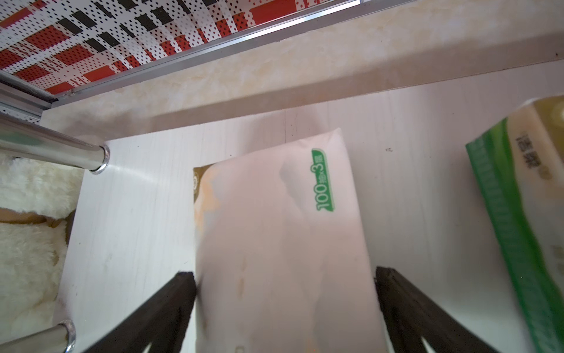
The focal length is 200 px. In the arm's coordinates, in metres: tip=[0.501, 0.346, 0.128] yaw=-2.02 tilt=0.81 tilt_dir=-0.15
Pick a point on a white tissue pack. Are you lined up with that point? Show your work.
White tissue pack: at (274, 229)
Going straight down, the gripper lands at: (284, 286)
Error right in the image ~ 0.000 m
Error up in the image ~ 0.025 m
Image right, in the arm's axes = (cos(yaw), sin(yaw)) = (cos(-2.02), sin(-2.02)) = (-0.434, -0.901)
Image up, in the arm's axes = (-sin(yaw), cos(yaw)) = (0.901, -0.434)
Move = error right * image right + error up * image up = 0.000 * (-0.434, -0.901) + 0.025 * (0.901, -0.434) = (0.023, -0.011) m
Target = tip + move = (0.501, 0.346) + (0.023, -0.011) = (0.524, 0.335) m
Distance to move = sqrt(0.023**2 + (-0.011)**2) = 0.025 m
Lined up (within 0.02 m)? 0.025 >= 0.02, so no
